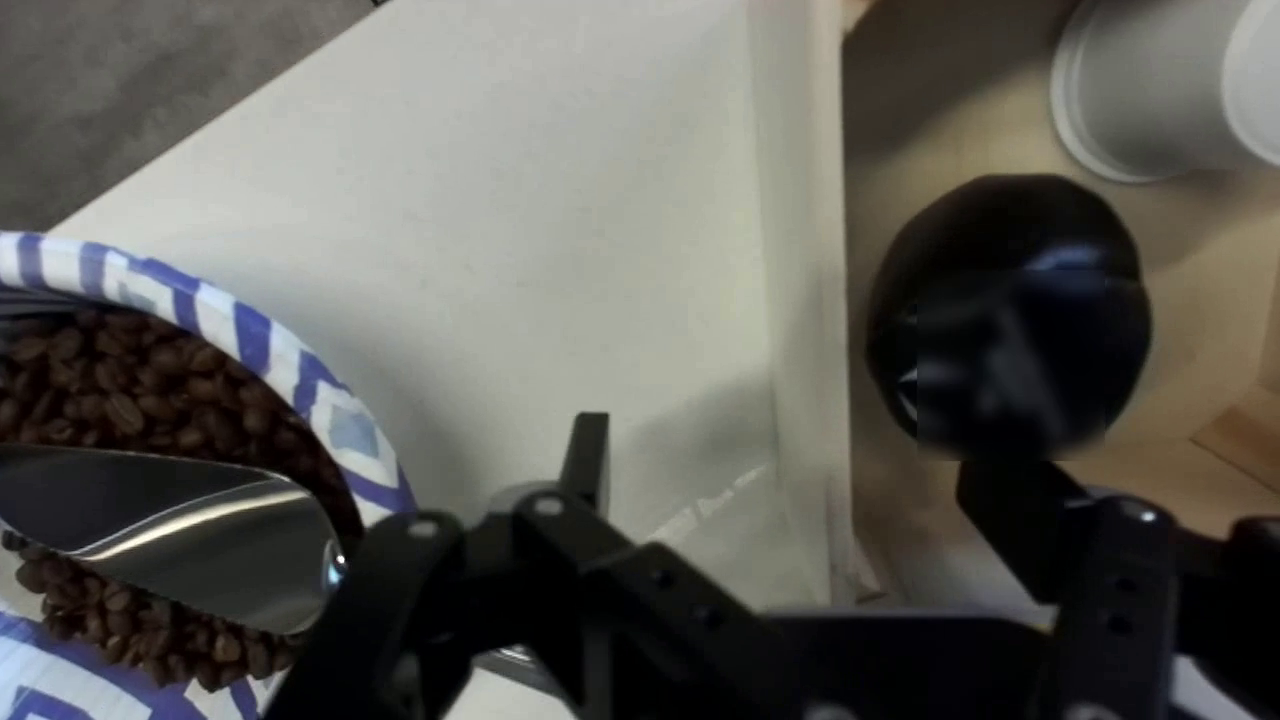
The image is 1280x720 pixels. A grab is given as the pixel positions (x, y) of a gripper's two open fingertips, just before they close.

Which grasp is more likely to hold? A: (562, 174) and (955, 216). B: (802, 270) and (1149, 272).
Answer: B

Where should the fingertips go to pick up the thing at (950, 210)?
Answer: [[793, 327], [1151, 289]]

